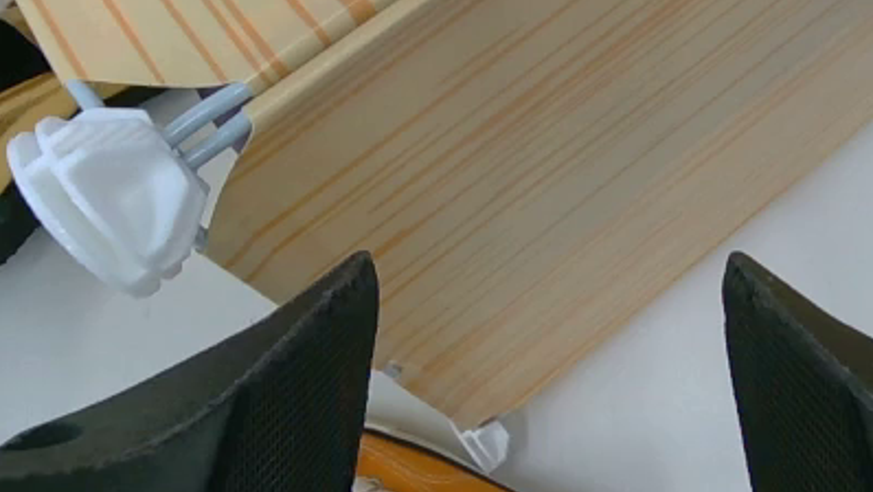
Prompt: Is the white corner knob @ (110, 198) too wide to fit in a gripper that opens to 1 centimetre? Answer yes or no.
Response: Yes.

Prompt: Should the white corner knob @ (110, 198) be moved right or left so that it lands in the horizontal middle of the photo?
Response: right

